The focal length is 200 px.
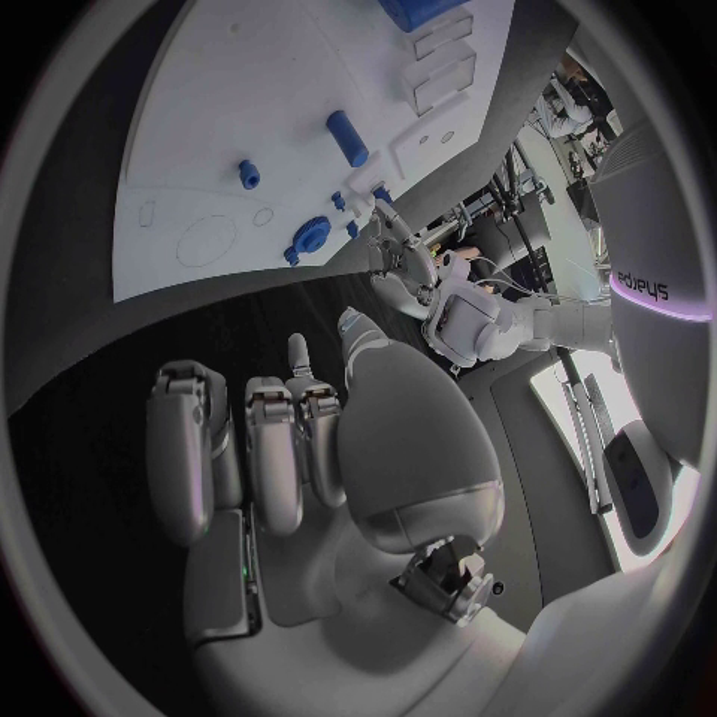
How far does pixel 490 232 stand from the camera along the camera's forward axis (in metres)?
1.262

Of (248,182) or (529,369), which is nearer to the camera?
(248,182)

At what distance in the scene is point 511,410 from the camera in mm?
1579

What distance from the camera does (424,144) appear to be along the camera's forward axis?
0.199 metres

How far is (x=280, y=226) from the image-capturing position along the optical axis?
0.216 metres

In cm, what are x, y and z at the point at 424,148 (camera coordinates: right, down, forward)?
(9.8, -23.2, 21.0)

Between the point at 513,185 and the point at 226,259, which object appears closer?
the point at 226,259

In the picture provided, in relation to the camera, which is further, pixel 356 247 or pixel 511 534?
pixel 511 534

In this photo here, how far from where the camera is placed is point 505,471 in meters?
1.264

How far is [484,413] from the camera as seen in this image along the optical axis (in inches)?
70.52

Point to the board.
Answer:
(226,90)

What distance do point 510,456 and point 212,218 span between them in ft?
6.583

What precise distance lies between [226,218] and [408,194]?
36.3 cm

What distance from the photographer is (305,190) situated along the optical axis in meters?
0.182

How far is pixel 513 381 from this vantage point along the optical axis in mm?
1776

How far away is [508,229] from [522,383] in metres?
1.284

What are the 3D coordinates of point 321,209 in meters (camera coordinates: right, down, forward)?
(-0.043, -0.159, 0.240)

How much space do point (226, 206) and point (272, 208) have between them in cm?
5.6
